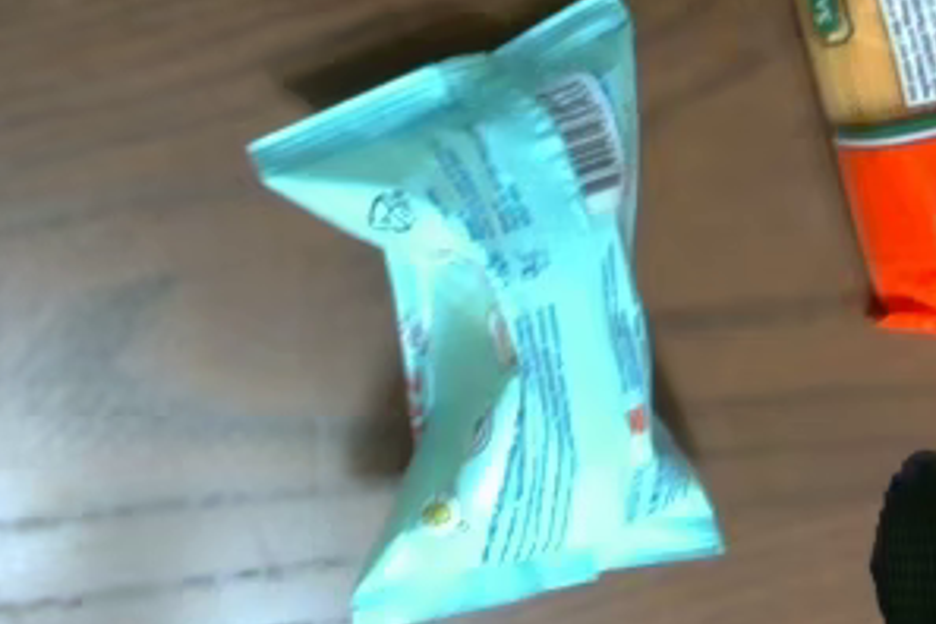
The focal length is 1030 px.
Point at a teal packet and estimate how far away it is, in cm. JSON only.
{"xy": [464, 165], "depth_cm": 19.8}
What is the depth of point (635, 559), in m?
0.232
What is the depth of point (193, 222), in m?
0.233
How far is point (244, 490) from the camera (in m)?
0.243
